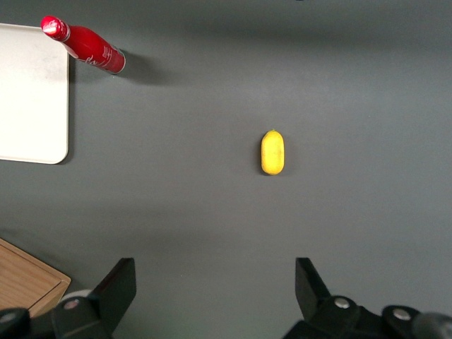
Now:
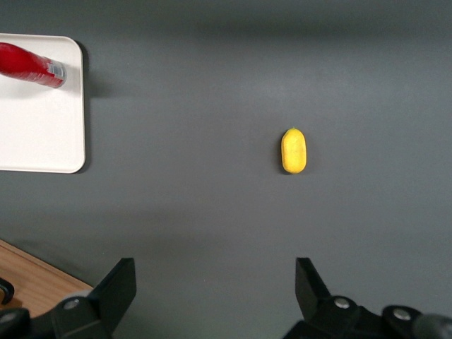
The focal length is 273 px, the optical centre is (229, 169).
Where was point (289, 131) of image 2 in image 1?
[268, 132]
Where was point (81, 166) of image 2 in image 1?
[64, 157]
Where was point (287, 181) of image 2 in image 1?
[266, 182]
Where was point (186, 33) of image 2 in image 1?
[173, 31]
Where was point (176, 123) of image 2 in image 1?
[159, 119]
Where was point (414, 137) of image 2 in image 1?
[392, 145]
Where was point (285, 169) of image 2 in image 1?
[264, 170]
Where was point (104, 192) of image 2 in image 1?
[86, 184]
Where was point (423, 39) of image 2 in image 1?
[403, 50]
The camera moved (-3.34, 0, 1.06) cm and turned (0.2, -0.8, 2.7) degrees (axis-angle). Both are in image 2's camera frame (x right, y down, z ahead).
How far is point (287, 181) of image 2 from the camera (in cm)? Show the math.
Match in image 1: (266, 182)
Lens distortion: small
Corrected for the turn = (266, 182) rotated by (-0.2, 0.8, -2.7) degrees = (270, 181)
Parallax in x = 270 - 287 = -17 px
Pixels from centre = 270 - 229 = 41 px
Depth = (focal length * move right - pixels from centre * move ahead) / parallax = (273 * (-3.34) - 41 * 1.06) / (-17) = (-911.82 - 43.46) / (-17) = -955.28 / (-17) = 56.2 cm
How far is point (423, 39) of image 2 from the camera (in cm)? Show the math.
Match in image 1: (403, 50)
Lens distortion: small
Corrected for the turn = (403, 50) rotated by (-0.2, 0.8, -2.7) degrees = (402, 42)
Parallax in x = 402 - 423 = -21 px
Pixels from centre = 402 - 229 = 173 px
Depth = (focal length * move right - pixels from centre * move ahead) / parallax = (273 * (-3.34) - 173 * 1.06) / (-21) = (-911.82 - 183.38) / (-21) = -1095.2 / (-21) = 52.2 cm
